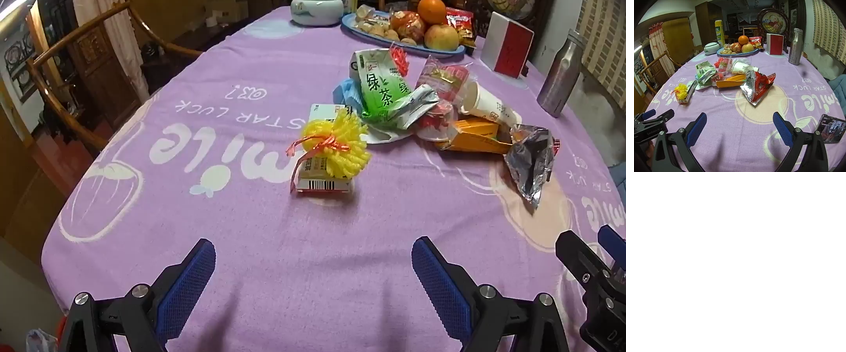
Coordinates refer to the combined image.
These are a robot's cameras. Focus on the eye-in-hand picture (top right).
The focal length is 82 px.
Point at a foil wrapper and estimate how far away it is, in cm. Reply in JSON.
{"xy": [756, 87], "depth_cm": 19.8}
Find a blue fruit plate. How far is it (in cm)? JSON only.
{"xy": [738, 54], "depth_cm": 45.4}
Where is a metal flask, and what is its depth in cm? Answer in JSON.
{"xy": [795, 47], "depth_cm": 31.8}
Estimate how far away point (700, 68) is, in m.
0.29
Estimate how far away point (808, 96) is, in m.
0.21
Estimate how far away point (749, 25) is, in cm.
375.0
